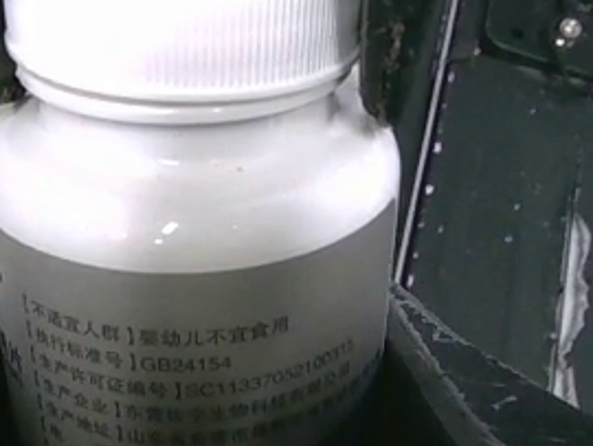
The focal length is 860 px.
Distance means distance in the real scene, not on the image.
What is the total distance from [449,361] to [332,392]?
1.4 cm

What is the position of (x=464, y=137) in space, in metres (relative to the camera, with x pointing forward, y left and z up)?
(0.367, -0.070, 0.036)

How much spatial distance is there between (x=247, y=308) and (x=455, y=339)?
0.034 m

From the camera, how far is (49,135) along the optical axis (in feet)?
0.284

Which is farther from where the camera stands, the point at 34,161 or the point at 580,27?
the point at 580,27

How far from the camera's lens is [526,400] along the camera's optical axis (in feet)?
0.298

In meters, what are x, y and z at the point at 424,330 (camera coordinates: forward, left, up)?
(0.113, -0.016, -0.014)

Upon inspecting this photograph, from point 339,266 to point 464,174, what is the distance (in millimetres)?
277

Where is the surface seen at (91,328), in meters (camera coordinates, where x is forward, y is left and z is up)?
(0.088, 0.021, -0.011)

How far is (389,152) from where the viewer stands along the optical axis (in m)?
0.096

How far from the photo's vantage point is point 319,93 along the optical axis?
8.5 cm

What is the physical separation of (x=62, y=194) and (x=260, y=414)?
0.032m

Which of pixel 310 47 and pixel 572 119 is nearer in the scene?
pixel 310 47

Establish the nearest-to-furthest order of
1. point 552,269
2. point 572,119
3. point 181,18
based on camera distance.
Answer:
point 181,18
point 552,269
point 572,119

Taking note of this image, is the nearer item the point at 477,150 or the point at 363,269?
the point at 363,269

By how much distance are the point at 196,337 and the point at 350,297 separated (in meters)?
0.018

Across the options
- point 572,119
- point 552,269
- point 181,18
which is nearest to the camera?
point 181,18

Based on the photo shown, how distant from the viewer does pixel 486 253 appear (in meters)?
0.345

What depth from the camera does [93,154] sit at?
0.084 meters

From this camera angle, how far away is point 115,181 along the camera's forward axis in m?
0.084

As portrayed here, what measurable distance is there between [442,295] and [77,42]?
0.892 feet

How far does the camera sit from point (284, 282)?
8.7 cm

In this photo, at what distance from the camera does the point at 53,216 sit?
0.279ft
